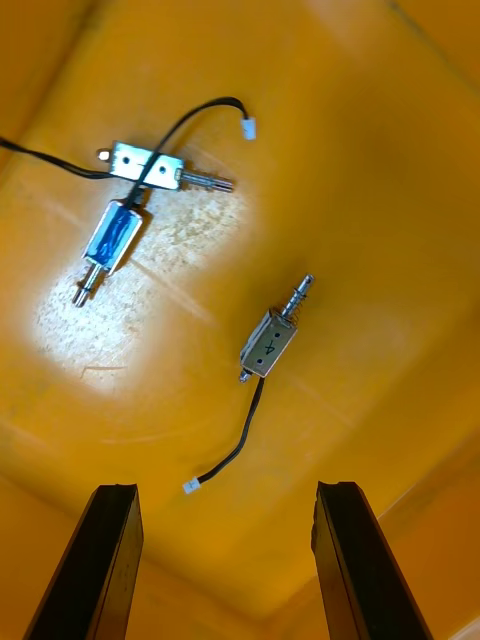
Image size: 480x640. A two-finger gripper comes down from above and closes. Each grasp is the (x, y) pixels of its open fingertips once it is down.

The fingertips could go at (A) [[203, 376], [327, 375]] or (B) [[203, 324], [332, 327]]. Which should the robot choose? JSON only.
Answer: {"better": "B", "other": "slips"}

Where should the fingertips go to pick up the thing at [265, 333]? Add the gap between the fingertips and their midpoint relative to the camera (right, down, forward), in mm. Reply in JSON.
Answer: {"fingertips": [[244, 306], [307, 342]], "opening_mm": 36, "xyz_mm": [22, 7, 192]}

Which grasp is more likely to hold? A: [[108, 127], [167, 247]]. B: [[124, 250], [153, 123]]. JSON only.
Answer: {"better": "A", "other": "finger_hits_object"}

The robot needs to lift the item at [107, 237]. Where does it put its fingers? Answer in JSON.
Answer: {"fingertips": [[82, 160], [159, 259]]}

